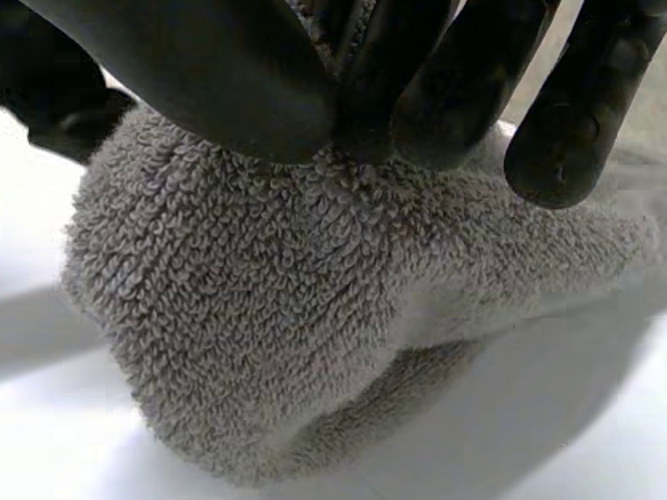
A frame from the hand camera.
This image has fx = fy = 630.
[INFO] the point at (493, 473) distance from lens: 0.317 m.
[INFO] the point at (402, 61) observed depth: 0.130 m.
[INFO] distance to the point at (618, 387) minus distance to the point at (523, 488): 0.061 m.
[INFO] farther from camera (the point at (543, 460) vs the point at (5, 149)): The point at (5, 149).
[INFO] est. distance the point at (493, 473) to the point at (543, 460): 0.029 m.
